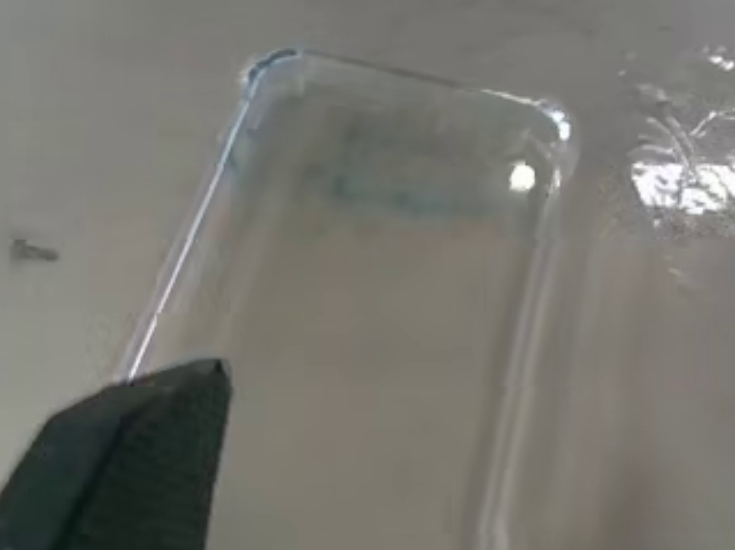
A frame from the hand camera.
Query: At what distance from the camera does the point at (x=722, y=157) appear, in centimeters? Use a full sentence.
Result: From where the picture was taken, the point at (x=722, y=157) is about 16.8 centimeters away.
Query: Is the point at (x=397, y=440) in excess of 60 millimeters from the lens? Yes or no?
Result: Yes
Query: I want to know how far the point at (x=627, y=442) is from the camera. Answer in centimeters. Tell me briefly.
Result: The point at (x=627, y=442) is at a depth of 13.2 centimeters.
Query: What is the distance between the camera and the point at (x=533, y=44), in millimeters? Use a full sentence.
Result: From the lens, the point at (x=533, y=44) is about 180 millimeters away.
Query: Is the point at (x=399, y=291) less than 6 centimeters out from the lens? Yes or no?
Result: No
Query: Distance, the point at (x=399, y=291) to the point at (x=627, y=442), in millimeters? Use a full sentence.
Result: A straight line from the point at (x=399, y=291) to the point at (x=627, y=442) would be 43 millimeters long.
